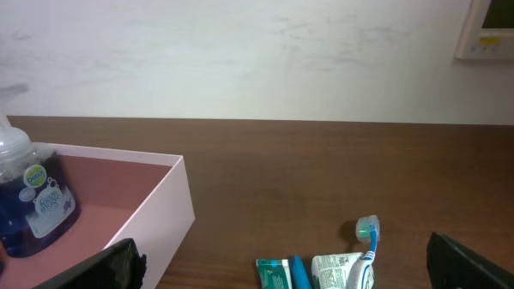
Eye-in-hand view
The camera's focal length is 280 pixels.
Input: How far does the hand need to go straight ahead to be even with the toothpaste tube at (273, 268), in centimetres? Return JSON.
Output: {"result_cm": 13.1}
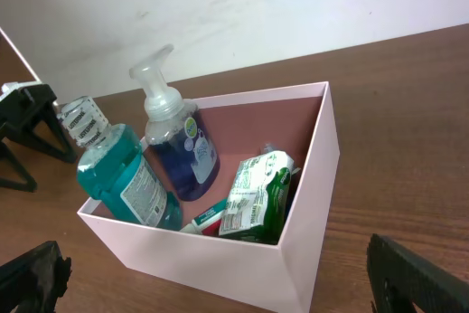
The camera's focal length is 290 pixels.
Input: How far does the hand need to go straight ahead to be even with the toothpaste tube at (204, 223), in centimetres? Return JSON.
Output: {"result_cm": 16.7}
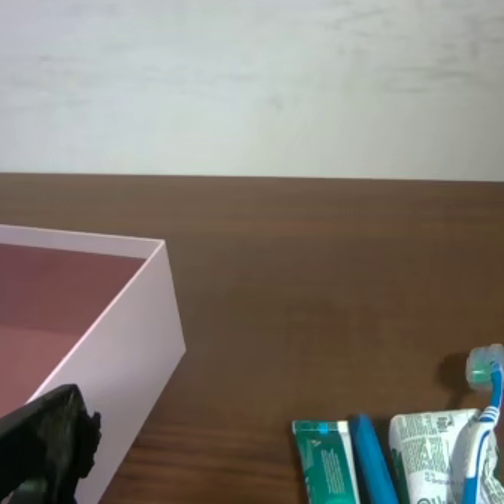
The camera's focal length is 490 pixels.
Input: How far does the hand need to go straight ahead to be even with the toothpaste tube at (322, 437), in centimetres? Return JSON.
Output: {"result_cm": 13.1}
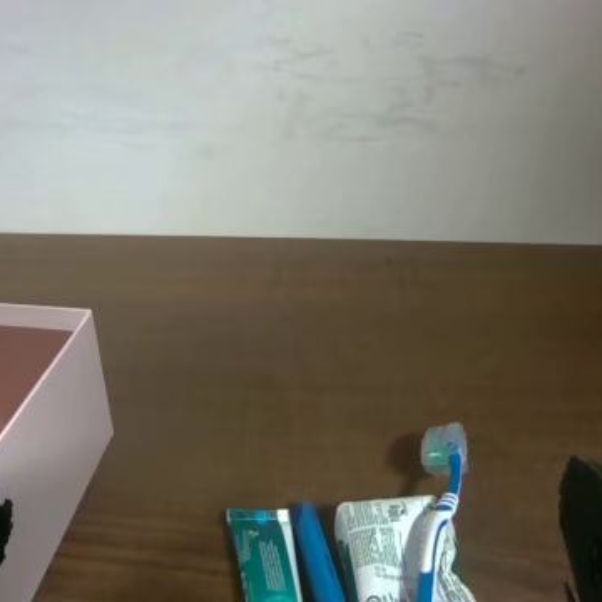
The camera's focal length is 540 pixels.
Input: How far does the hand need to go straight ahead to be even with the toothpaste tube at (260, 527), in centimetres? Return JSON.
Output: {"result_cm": 13.1}
